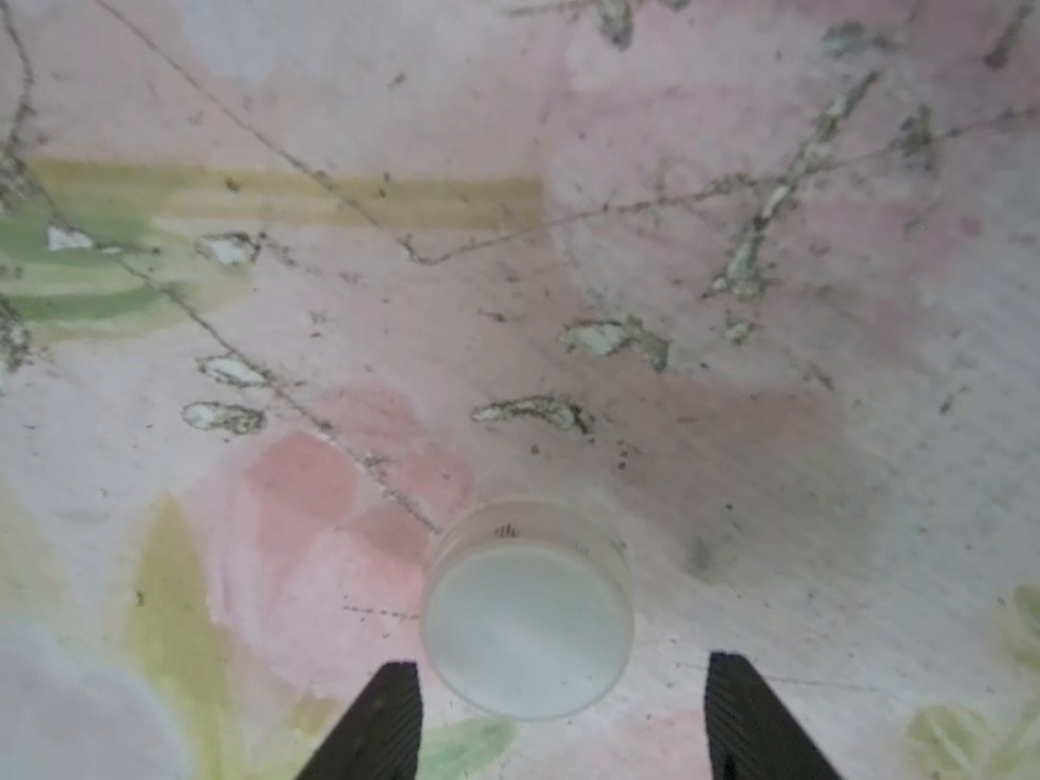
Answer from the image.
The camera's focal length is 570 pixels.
The vector from the small white round plastic cap @ (525, 612) to the pink floral tabletop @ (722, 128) has a length of 8.1 centimetres.
